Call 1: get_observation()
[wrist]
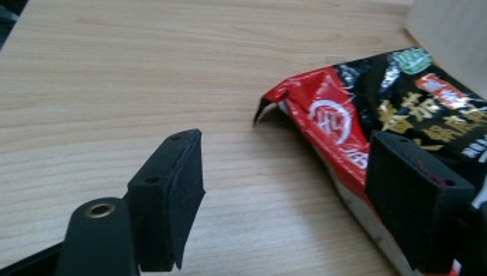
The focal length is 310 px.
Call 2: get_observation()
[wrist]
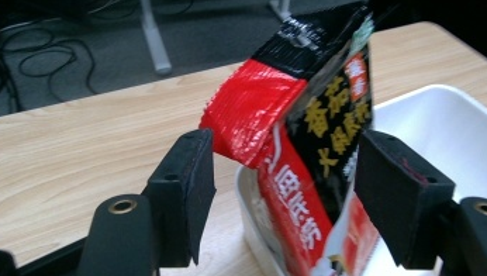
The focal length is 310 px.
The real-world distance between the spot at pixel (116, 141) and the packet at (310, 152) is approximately 23.8 cm.
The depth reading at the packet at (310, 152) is 17.7 cm.
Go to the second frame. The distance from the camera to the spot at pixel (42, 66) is 138.3 cm.
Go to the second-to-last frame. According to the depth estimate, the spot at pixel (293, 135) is 18.6 cm from the camera.
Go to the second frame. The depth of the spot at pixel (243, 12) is 178.7 cm.
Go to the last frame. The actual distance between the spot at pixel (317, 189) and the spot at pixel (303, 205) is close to 1.4 cm.
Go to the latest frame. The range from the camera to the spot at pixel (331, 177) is 18.9 cm.
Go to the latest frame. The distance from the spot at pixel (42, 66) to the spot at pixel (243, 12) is 106.7 cm.
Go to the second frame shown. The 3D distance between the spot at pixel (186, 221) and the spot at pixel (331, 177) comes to 13.3 cm.
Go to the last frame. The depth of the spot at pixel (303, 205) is 17.6 cm.
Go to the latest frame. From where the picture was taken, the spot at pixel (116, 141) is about 33.7 cm away.
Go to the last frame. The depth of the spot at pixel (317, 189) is 18.1 cm.
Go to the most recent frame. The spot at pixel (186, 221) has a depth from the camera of 7.5 cm.
